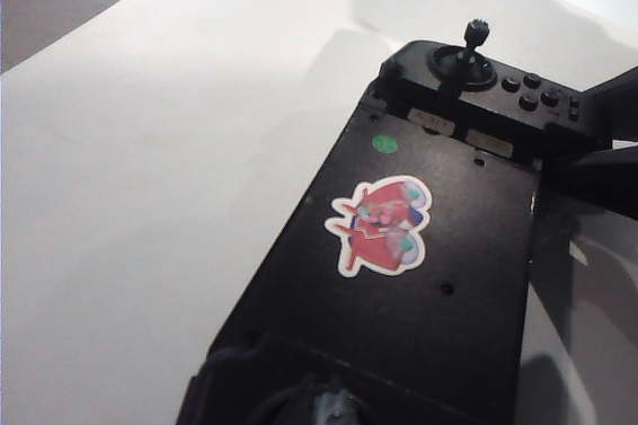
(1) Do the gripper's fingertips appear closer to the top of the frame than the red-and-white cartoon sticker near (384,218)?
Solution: no
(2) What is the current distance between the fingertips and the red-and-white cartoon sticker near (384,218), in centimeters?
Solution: 8.2
